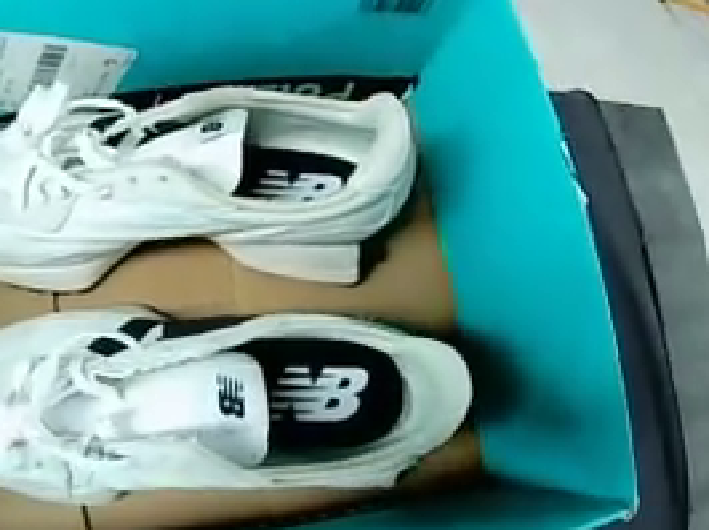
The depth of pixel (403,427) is 29 cm.
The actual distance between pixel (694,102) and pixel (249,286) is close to 191 cm.
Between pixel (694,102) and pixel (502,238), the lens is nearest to pixel (502,238).
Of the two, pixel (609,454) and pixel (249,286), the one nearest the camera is pixel (609,454).
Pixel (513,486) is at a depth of 29 cm.
